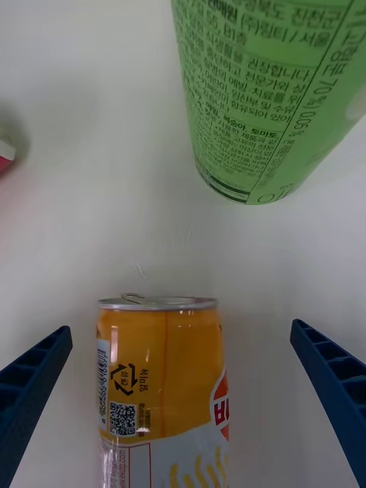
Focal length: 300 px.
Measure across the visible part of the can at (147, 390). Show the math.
Actual span: about 5.1 cm
Edges: (97, 390), (227, 390)
Span in the image = 227 - 97 = 130 px
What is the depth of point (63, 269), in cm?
16.4
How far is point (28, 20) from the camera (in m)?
0.19
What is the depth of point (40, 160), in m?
0.17
